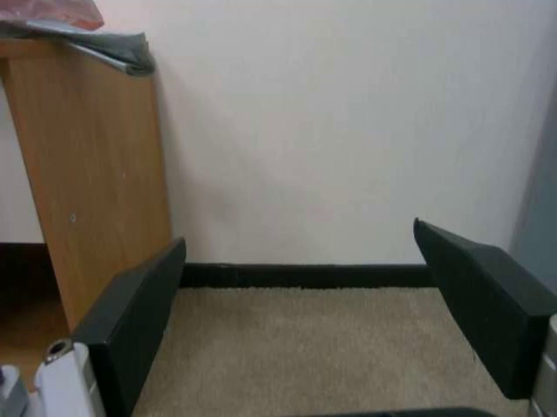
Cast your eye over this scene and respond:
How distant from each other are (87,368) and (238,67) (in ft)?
1.868

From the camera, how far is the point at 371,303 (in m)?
0.700

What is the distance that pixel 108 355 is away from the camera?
7.3 centimetres

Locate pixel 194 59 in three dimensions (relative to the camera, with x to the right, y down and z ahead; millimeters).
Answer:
(-176, -230, 575)

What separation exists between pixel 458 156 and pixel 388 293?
0.296m

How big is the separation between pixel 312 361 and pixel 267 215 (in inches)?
10.41

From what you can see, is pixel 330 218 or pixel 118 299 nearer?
pixel 118 299

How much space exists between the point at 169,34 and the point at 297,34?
255 mm

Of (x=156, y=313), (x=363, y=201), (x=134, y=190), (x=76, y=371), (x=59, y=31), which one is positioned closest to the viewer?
(x=76, y=371)

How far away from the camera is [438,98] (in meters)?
0.601

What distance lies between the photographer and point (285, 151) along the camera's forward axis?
0.634 m

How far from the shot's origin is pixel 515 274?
83 millimetres

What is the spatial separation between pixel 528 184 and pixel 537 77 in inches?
7.28

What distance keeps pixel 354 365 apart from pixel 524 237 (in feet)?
1.584

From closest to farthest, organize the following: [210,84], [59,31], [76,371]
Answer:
1. [76,371]
2. [59,31]
3. [210,84]

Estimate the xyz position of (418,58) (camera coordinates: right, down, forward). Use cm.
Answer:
(28.4, -23.4, 57.7)

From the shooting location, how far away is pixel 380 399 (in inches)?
20.54

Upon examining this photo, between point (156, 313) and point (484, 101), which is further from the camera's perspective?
point (484, 101)

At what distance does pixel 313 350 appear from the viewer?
0.600 metres

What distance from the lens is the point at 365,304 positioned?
2.286ft

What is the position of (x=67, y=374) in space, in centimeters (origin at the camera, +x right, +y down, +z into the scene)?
(-5.0, 2.9, 6.5)

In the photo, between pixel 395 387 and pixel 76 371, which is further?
pixel 395 387

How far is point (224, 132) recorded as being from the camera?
62.0cm
